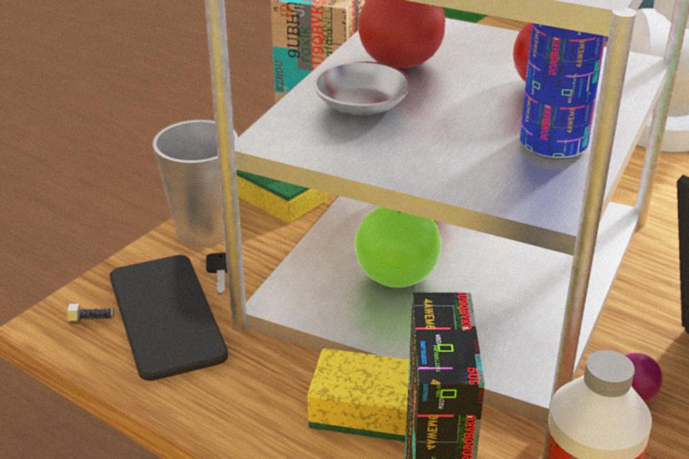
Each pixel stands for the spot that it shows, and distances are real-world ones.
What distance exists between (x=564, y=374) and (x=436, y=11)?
1.072ft

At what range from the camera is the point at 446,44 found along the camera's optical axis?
94.3 centimetres

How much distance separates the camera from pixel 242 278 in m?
0.85

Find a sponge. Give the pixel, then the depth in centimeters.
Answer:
(359, 394), 76.8 centimeters

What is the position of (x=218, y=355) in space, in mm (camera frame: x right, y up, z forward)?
(-105, -105, 847)

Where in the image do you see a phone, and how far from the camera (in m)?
[167,318], 0.886 m

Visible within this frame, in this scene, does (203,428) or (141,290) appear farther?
(141,290)

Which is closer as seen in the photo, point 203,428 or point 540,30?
point 540,30

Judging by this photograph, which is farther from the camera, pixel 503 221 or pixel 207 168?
pixel 207 168

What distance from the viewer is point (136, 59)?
2.73m

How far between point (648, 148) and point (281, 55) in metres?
0.37

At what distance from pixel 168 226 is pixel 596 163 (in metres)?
0.50

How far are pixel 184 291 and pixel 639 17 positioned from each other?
0.58 m

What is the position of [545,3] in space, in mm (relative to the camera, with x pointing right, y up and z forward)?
(121, 137, 613)

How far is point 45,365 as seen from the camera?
85.2 cm

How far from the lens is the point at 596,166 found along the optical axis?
0.65m

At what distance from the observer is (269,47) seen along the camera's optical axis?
279.6cm

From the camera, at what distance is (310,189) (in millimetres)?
1023

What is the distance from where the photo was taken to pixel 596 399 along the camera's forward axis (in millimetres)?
647
